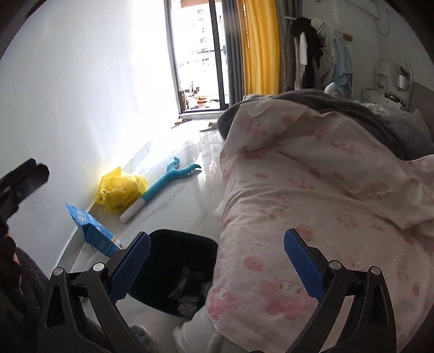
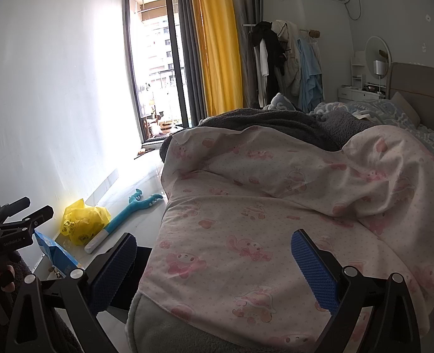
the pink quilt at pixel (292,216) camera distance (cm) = 36.2
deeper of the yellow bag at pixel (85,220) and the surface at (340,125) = yellow bag at pixel (85,220)
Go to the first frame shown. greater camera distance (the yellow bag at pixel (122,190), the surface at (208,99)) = surface at (208,99)
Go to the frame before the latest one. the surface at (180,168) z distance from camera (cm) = 121.0
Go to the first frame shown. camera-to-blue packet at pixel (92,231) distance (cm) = 49.1
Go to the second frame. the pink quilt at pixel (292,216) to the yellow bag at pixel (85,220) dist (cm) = 106.3
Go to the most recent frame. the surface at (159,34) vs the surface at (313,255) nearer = surface at (313,255)
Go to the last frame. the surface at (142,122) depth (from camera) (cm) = 238.6
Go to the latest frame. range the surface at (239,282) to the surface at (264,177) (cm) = 26.4
